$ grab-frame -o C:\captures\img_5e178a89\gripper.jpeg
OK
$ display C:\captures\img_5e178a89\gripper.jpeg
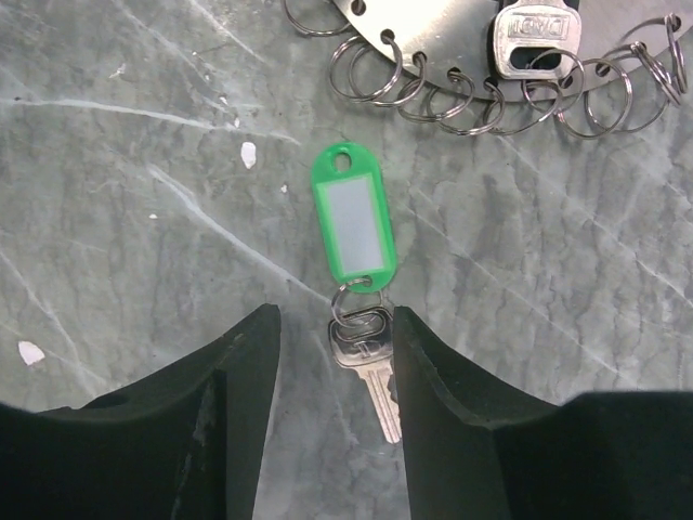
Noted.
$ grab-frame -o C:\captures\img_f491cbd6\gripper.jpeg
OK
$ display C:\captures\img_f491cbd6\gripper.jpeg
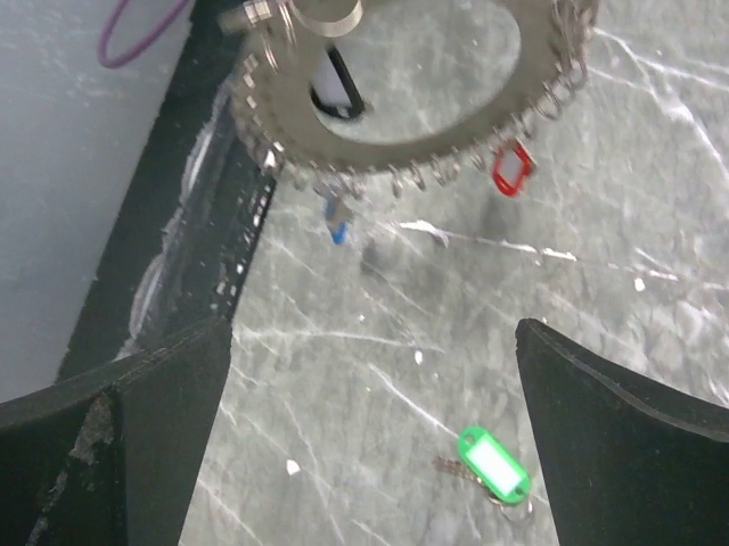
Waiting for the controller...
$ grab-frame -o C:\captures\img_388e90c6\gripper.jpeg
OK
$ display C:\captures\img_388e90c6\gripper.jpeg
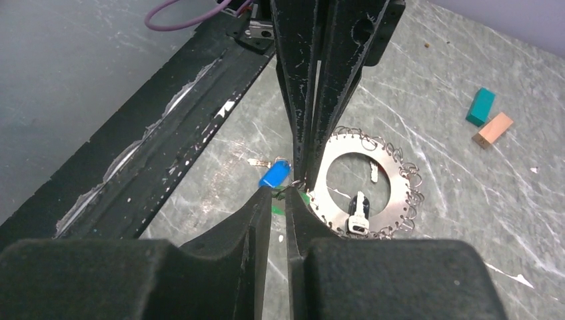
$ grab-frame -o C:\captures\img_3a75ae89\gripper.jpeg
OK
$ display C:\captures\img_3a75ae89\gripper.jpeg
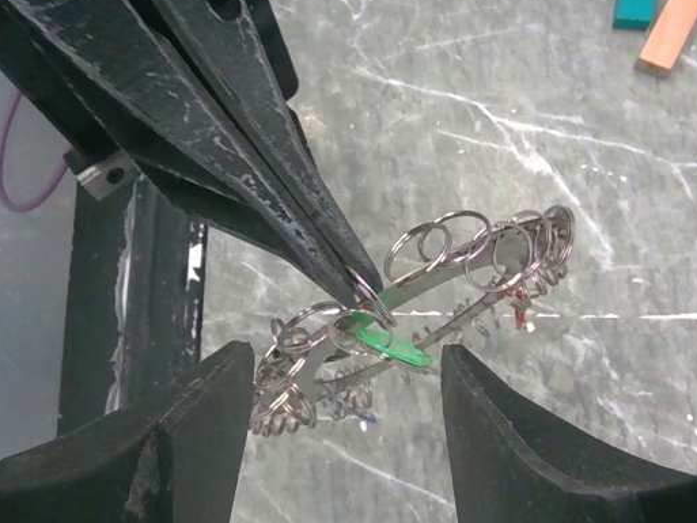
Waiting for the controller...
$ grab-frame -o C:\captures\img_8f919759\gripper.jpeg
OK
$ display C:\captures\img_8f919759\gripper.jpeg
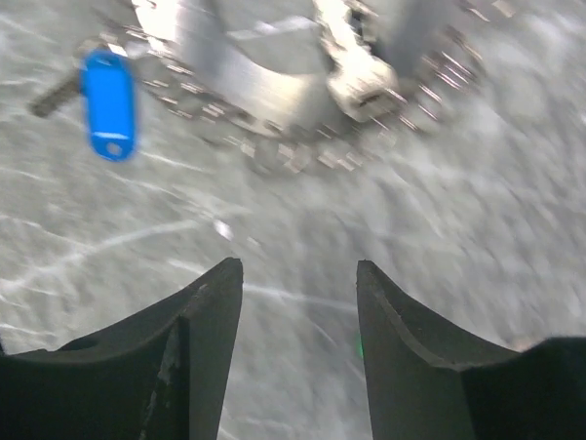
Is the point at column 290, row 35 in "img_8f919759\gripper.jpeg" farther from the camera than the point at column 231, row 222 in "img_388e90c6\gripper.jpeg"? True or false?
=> true
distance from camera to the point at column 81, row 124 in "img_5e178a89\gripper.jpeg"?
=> 14.8 centimeters
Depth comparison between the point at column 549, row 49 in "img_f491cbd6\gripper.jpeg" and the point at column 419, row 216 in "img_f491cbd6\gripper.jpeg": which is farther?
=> the point at column 419, row 216 in "img_f491cbd6\gripper.jpeg"
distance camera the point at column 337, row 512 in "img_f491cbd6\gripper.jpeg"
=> 30.4 centimeters
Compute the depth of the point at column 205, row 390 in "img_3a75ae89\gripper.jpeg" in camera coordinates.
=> 10.4 centimeters
